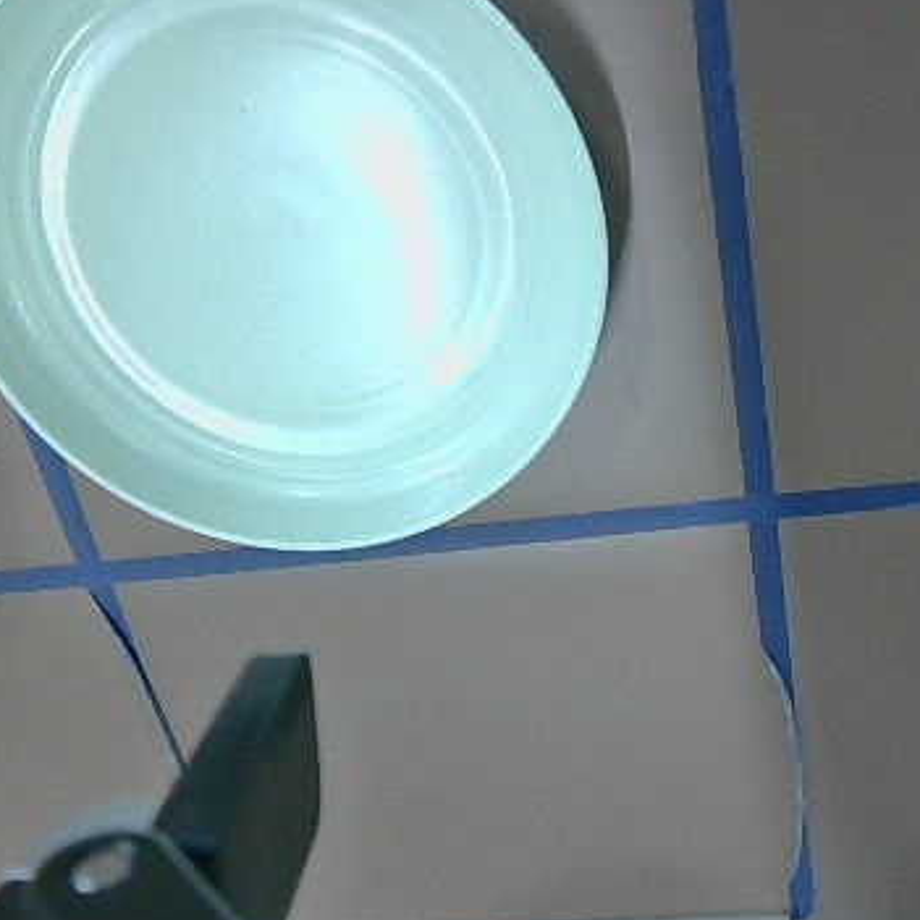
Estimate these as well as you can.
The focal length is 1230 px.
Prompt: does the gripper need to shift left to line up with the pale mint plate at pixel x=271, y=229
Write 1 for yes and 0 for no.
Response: 1

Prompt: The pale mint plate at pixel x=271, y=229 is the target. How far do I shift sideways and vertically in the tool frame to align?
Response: 113mm left, then 40mm up.

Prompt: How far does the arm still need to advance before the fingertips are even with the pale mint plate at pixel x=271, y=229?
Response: 219mm forward.

